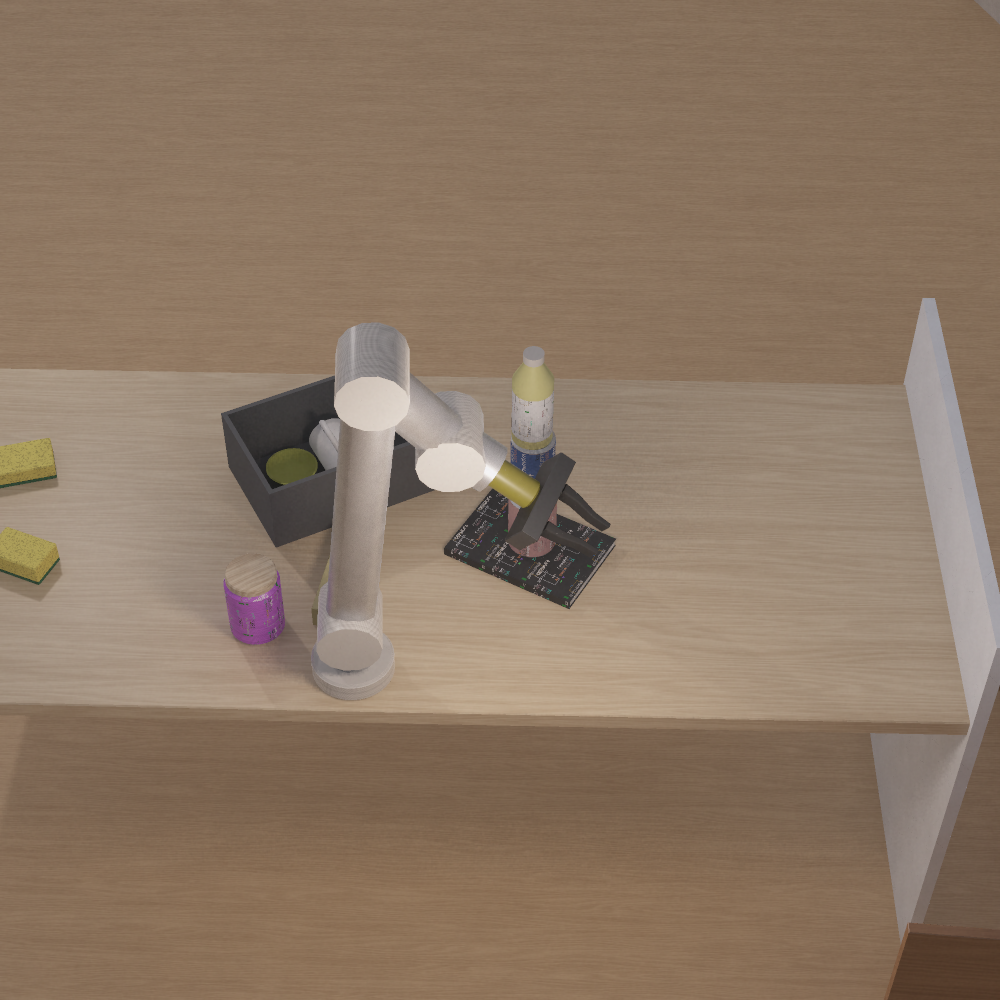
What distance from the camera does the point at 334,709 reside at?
104.32 inches

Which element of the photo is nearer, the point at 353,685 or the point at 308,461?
the point at 353,685

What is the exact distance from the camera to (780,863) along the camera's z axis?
10.474 ft

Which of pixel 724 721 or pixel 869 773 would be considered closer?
pixel 724 721

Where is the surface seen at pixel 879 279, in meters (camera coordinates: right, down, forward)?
(0.887, -0.515, 4.296)

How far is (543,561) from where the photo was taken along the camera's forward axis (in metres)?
2.828

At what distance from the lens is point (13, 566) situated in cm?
280.3

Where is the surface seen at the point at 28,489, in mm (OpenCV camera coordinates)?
(-757, -17, 2953)

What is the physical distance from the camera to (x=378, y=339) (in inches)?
89.21

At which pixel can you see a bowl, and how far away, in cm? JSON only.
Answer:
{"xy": [291, 465], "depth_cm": 298.3}

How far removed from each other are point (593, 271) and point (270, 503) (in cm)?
170.8

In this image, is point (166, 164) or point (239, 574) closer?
point (239, 574)

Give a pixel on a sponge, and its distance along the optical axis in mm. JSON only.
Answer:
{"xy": [26, 555], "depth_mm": 2804}

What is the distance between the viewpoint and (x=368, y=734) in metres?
3.380

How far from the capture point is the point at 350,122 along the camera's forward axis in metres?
4.725

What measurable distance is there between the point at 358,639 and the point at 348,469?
31.7cm

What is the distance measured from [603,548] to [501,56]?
245.1cm

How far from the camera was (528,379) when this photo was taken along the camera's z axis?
8.468 feet

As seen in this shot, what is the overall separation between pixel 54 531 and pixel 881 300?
214.3cm
